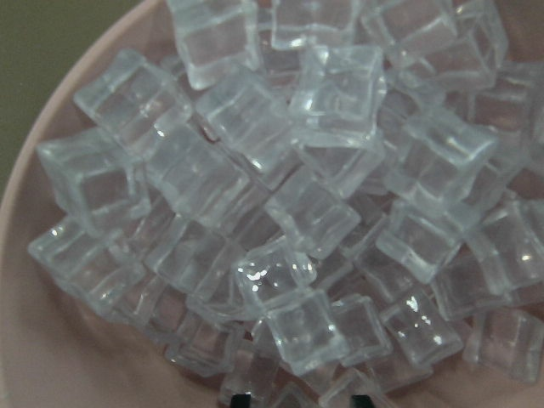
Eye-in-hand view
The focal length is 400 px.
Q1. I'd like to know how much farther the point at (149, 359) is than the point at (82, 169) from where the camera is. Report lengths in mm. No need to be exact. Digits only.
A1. 41

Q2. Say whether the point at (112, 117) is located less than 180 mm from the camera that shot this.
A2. yes

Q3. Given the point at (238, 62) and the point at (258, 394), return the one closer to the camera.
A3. point at (238, 62)

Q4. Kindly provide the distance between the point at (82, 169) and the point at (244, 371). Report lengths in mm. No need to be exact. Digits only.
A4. 100

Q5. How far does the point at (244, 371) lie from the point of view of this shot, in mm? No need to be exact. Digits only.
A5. 159

